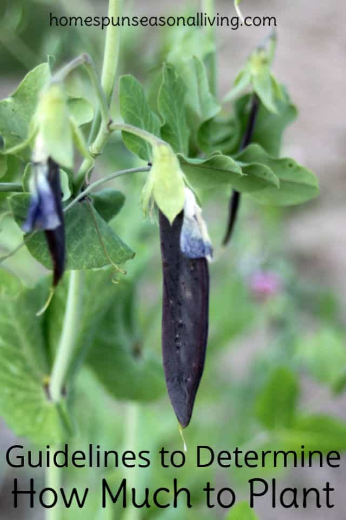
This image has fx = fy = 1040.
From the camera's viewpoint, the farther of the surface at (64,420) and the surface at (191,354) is the surface at (64,420).
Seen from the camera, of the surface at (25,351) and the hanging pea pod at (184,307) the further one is the surface at (25,351).
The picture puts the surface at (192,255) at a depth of 0.289 m.
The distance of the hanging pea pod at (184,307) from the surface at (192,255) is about 0.015 m.
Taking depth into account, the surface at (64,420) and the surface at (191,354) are 0.123 m apart.
